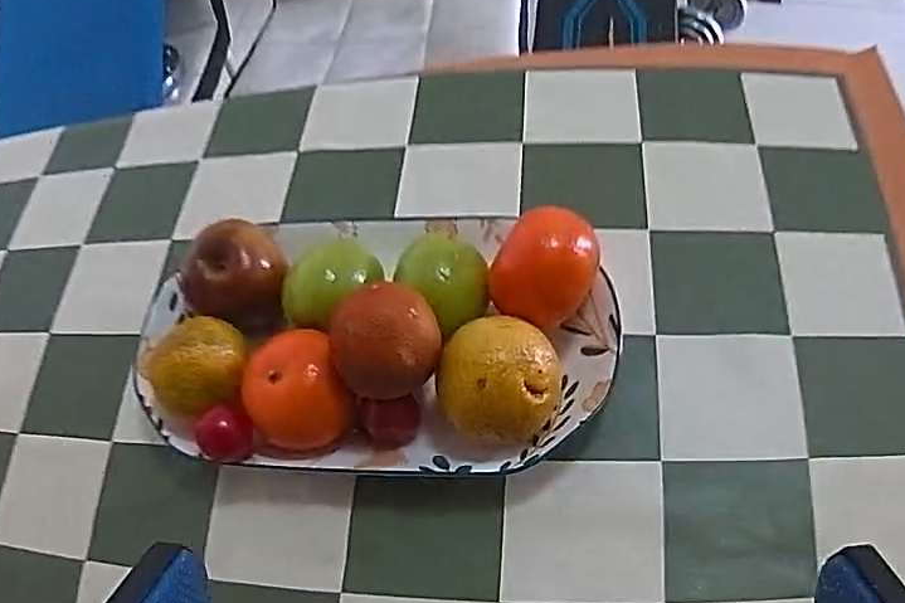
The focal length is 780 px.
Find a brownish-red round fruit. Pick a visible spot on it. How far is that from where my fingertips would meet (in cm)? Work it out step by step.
Where the fingertips would meet: at (515, 547), depth ≈ 12.9 cm
Brownish-red round fruit: at (385, 334), depth ≈ 34.6 cm
Ahead = object depth - fingertip depth = 34.6 - 12.9 = 21.7 cm
Right of the fingertips ≈ -5.6 cm
Down from the fingertips ≈ -3.6 cm
Straight-line distance = √(ahead² + right² + down²) = √(21.7² + (-5.6)² + (-3.6)²) = 22.7 cm
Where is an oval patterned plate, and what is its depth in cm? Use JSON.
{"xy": [588, 339], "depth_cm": 41.0}
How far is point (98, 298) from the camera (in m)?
0.476
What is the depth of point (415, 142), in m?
0.518
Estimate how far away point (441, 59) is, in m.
1.015
